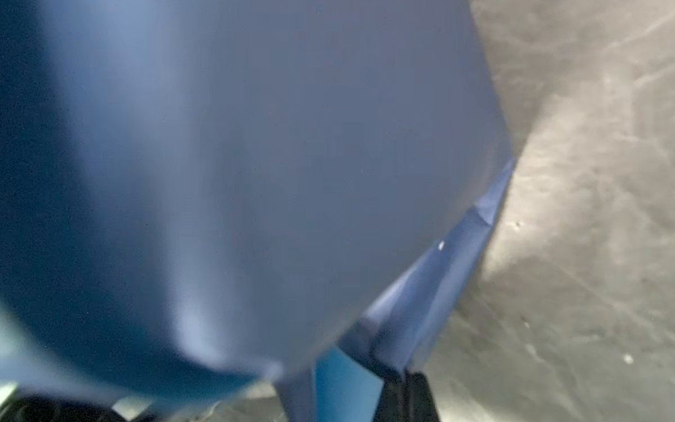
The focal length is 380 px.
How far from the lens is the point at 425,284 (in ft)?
0.335

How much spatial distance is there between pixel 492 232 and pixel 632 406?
0.048 m

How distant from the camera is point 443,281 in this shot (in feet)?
0.325

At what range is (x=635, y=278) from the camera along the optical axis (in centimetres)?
7.4

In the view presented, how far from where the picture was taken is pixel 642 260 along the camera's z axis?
0.237ft

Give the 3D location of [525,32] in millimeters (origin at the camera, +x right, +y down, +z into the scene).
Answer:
(43, -38, 77)

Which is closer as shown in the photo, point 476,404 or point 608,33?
point 608,33

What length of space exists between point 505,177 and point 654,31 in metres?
0.041

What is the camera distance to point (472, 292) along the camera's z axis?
0.326 ft

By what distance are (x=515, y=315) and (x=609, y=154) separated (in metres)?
0.044

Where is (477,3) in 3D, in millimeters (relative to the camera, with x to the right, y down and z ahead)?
(33, -46, 82)

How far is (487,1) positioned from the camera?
8.1 cm

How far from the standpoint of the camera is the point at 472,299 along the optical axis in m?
0.100

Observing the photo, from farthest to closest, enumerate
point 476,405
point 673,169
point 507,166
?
point 476,405 → point 507,166 → point 673,169

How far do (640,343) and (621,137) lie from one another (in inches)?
1.71

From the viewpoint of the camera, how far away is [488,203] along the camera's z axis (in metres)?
0.091

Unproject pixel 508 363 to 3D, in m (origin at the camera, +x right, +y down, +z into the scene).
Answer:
(0.046, 0.038, 0.097)

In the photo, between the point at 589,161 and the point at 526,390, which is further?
the point at 526,390

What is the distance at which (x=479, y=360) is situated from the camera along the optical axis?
0.102 metres

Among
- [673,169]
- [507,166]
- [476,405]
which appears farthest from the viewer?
[476,405]

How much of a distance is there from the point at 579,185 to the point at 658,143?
0.67 inches

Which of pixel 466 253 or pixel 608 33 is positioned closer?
pixel 608 33
